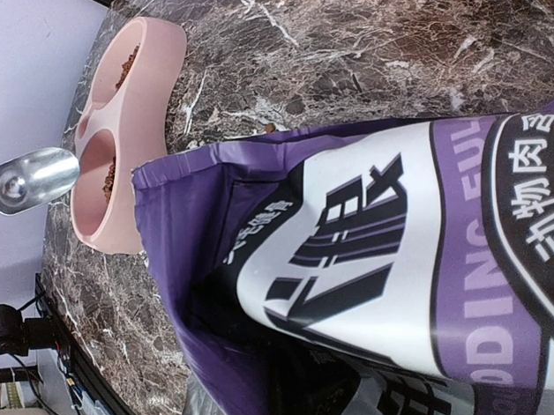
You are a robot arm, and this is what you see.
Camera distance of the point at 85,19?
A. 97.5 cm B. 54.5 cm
B
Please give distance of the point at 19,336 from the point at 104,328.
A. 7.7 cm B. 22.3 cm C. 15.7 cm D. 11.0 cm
B
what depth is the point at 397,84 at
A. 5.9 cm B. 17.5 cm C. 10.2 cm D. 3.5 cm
B
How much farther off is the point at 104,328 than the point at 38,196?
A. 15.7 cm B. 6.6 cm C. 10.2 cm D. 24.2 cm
C
